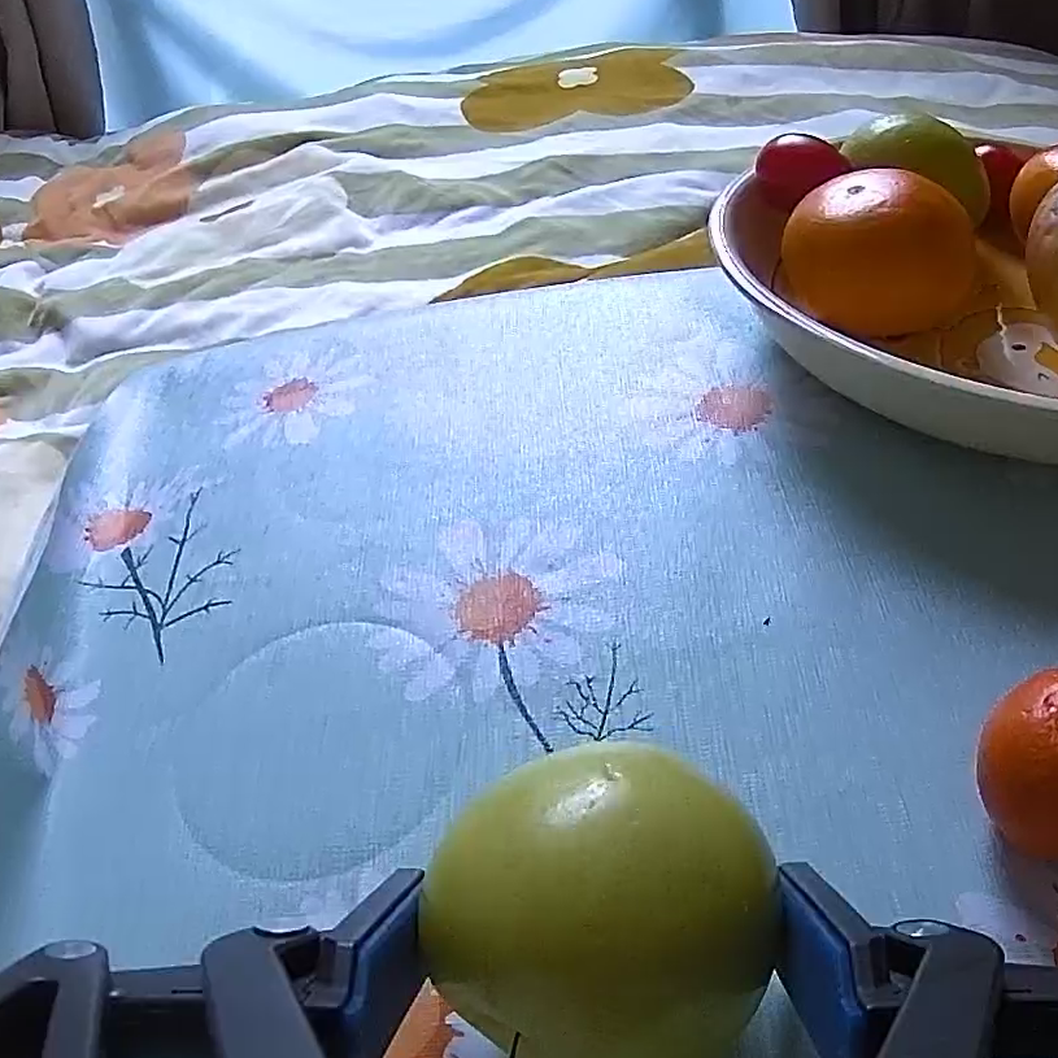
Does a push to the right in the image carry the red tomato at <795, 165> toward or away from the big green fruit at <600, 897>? away from
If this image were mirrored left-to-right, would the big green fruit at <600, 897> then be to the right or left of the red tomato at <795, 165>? right
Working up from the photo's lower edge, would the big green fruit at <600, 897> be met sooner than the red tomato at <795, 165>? yes
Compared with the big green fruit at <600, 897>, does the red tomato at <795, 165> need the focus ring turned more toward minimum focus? no
